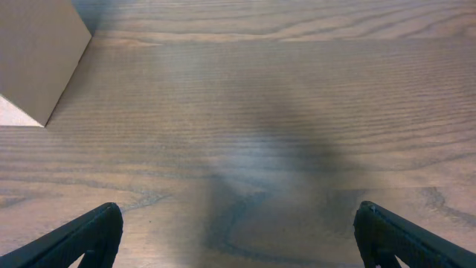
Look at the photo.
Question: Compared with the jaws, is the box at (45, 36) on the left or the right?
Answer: Left for the box.

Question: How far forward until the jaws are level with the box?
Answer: 16.5 cm ahead.

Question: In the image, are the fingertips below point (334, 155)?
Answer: Yes.

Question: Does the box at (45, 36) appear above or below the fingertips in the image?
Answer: The box at (45, 36) appears above the fingertips in the image.

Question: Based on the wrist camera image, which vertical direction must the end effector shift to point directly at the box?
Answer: Up, in the camera frame.

